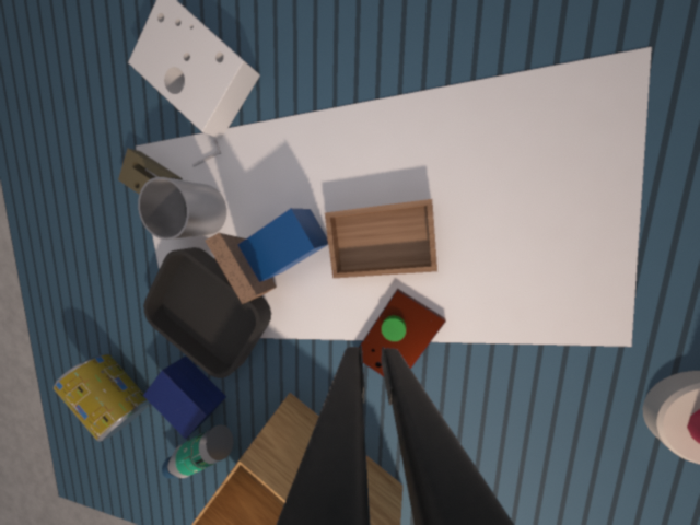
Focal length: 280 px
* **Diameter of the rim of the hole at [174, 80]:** 3 cm
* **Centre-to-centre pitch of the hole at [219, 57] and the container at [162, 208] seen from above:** 18 cm
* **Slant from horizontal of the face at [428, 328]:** 0 degrees
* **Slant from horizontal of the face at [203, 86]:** 0 degrees
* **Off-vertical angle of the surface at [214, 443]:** 0 degrees
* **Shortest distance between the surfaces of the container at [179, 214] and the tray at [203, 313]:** 2 cm
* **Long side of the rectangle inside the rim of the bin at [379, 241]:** 11 cm
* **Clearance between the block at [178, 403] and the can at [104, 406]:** 4 cm
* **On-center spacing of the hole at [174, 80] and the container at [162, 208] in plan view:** 15 cm
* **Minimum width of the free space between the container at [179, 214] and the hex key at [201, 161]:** 2 cm
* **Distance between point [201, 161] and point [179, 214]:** 8 cm
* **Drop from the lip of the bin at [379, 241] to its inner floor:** 2 cm
